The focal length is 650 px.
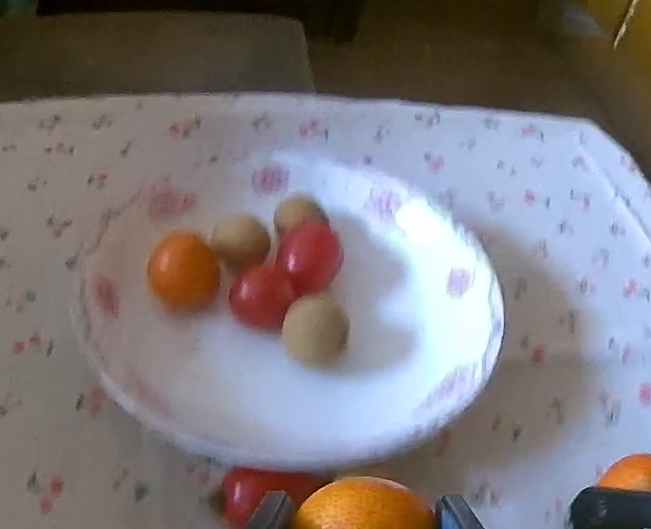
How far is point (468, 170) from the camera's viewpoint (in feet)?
1.350

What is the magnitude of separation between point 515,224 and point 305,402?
7.39 inches

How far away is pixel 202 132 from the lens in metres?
0.395

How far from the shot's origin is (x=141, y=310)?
0.275 m

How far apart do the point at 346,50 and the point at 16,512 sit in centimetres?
99.3

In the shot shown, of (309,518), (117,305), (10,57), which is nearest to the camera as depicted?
(309,518)

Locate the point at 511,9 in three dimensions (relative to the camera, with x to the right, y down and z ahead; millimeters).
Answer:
(414, -604, 1388)

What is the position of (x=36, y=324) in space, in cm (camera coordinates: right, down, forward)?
(-13.1, 2.3, 27.5)

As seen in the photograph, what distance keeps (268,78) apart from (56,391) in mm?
298

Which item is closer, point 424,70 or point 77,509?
point 77,509

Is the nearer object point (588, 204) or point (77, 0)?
point (588, 204)

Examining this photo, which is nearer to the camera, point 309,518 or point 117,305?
point 309,518

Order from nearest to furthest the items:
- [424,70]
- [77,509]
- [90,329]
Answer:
[77,509]
[90,329]
[424,70]

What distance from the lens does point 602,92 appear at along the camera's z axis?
1116 mm

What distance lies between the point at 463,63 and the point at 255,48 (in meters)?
0.726

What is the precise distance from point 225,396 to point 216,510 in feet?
0.157

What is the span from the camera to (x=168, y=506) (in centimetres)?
22.5

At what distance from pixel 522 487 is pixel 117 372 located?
0.558 ft

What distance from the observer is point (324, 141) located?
0.409 m

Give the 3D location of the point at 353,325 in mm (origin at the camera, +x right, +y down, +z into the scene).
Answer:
(13, 28, 295)

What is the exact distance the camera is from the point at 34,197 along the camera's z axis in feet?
1.115

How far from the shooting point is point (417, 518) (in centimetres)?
12.8

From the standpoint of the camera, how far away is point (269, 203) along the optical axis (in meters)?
0.335
